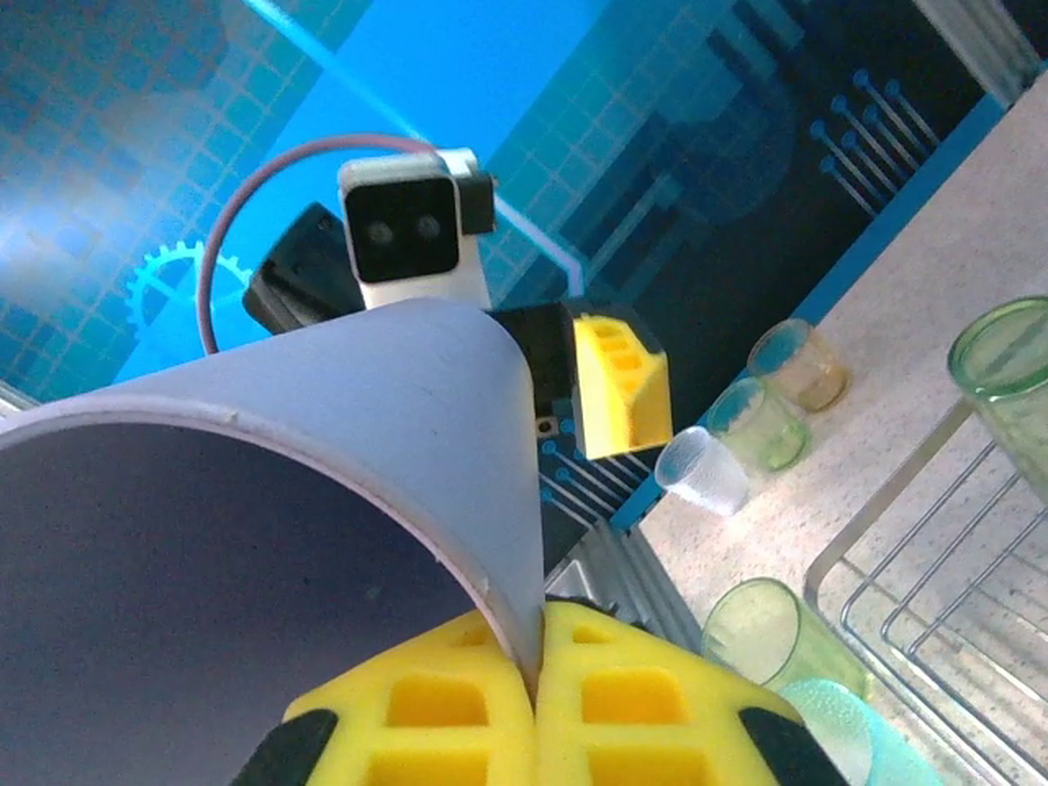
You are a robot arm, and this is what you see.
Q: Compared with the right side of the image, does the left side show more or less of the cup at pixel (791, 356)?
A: Less.
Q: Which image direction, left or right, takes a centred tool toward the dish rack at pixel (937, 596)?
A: Right.
